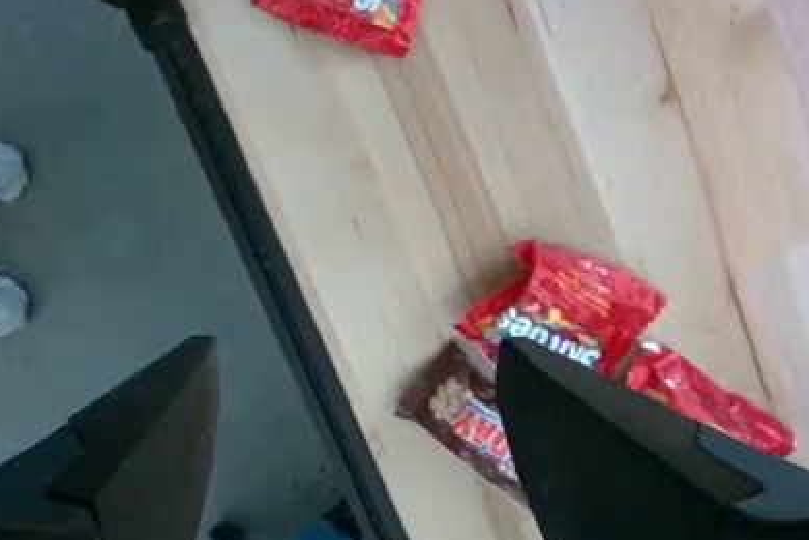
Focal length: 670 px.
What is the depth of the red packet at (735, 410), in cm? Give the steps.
Real span ≈ 8.1 cm
Edge pixels: (633, 360), (792, 439)
Span in the image = √((792 − 633)² + (439 − 360)²) = 178 px
Depth = focal length × real span ÷ span in the image = 670 × 8.1 ÷ 178 = 30.5 cm
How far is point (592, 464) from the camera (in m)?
0.078
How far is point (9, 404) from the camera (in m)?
1.275
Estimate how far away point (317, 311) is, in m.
0.322
